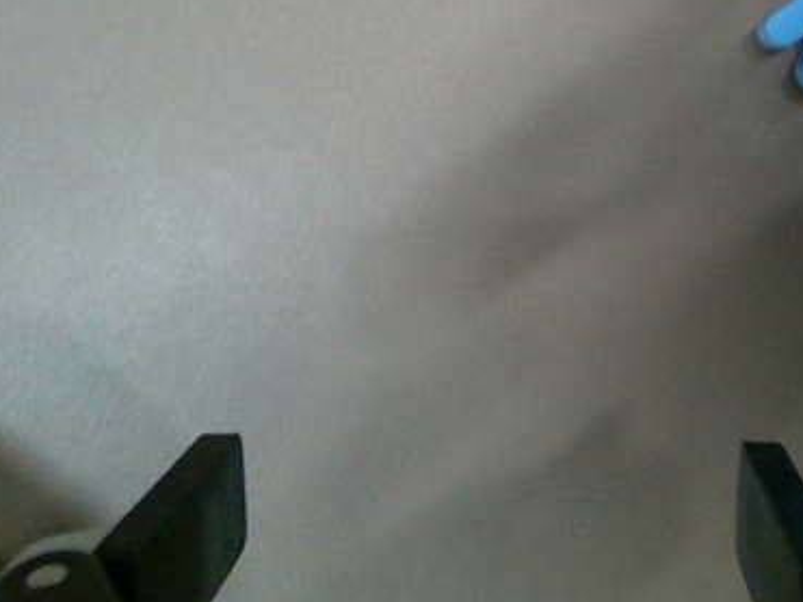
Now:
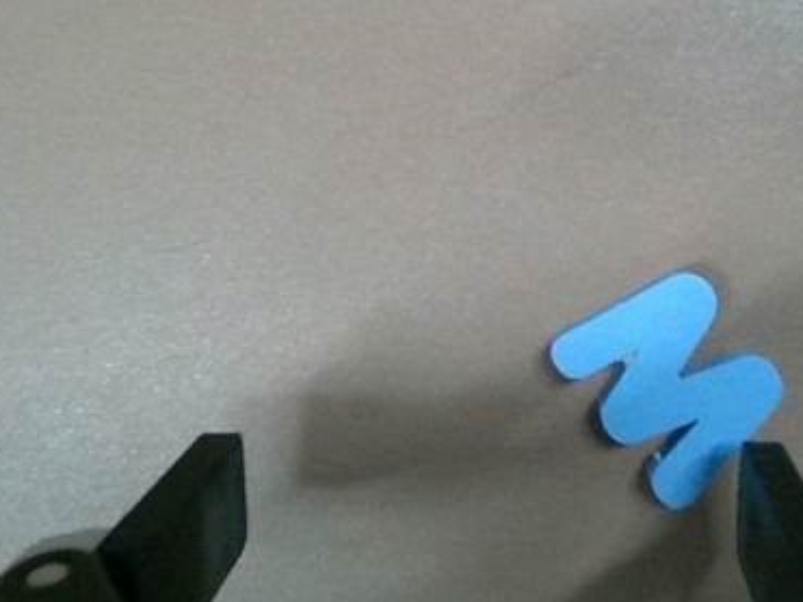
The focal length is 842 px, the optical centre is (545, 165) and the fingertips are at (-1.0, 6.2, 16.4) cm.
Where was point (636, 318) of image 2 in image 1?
out of view
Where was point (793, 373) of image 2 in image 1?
out of view
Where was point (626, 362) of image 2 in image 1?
out of view
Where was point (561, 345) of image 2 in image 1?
[768, 27]
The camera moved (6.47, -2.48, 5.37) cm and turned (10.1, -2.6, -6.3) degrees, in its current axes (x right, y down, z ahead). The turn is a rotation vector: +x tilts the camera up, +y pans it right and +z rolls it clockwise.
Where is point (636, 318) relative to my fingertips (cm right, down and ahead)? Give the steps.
In image 1: out of view, so can't triangulate
Estimated depth ≈ 15.4 cm
Right of the camera = (x − centre x) × depth / focal length = (636 − 545) × 15.4 / 842 = 1.7 cm
Down from the camera = (y − centre y) × depth / focal length = (318 − 165) × 15.4 / 842 = 2.8 cm
From the fingertips = (right, down, depth) − fingertips = (1.7, 2.8, 15.4) − (-1.0, 6.2, 16.4) = (2.7, -3.4, -1.0) cm
Would closing now pinch that exact spot? no
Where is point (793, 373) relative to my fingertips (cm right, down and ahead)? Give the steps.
In image 1: out of view, so can't triangulate
Estimated depth ≈ 16.0 cm
Right of the camera = (x − centre x) × depth / focal length = (793 − 545) × 16.0 / 842 = 4.7 cm
Down from the camera = (y − centre y) × depth / focal length = (373 − 165) × 16.0 / 842 = 4.0 cm
From the fingertips = (right, down, depth) − fingertips = (4.7, 4.0, 16.0) − (-1.0, 6.2, 16.4) = (5.7, -2.2, -0.4) cm
Would closing now pinch that exact spot? no
